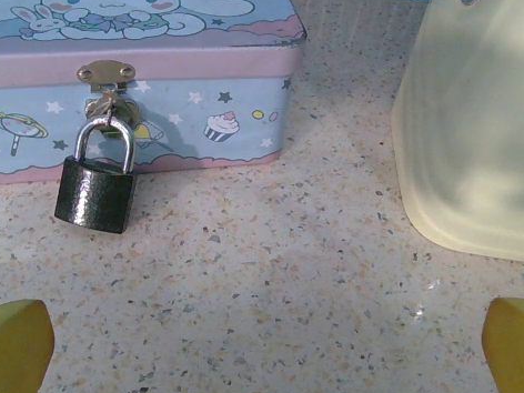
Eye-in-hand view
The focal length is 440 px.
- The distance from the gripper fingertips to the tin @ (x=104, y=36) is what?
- About 5 inches
